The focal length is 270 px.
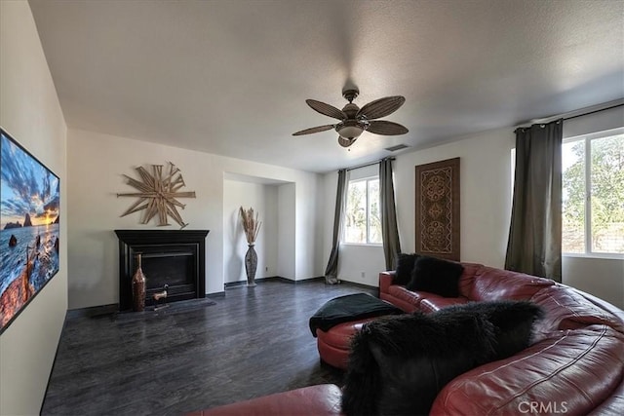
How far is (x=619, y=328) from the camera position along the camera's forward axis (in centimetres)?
130

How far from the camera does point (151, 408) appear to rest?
1957 mm

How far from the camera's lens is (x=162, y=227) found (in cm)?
459

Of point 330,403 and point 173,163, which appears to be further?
point 173,163

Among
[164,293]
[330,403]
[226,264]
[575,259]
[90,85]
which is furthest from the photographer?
[226,264]

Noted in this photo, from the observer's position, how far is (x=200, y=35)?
196 cm

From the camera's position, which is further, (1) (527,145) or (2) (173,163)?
(2) (173,163)

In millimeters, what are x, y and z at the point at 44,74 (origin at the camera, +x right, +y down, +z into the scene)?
(-2171, -1083, 2193)

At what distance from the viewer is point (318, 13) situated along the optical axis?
1752 mm

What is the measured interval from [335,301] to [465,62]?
8.54 ft

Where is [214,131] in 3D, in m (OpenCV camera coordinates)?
(-1.42, -1.12, 3.93)

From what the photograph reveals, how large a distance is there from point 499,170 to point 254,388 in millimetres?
4145

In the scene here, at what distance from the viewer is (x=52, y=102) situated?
2613 mm

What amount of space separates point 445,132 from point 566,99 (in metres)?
1.35

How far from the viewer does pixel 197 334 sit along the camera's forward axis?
10.8ft

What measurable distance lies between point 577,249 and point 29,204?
5.17m

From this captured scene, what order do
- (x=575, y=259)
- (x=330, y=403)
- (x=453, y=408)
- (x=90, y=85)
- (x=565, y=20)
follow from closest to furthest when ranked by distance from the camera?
(x=453, y=408), (x=330, y=403), (x=565, y=20), (x=90, y=85), (x=575, y=259)

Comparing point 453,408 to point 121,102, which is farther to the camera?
point 121,102

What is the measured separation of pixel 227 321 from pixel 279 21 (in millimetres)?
3591

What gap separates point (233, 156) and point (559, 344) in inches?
206

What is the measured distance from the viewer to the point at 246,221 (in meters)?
6.25

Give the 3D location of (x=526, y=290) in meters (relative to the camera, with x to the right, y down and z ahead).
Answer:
(1.97, 0.76, 2.49)

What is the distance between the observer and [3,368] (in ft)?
3.93
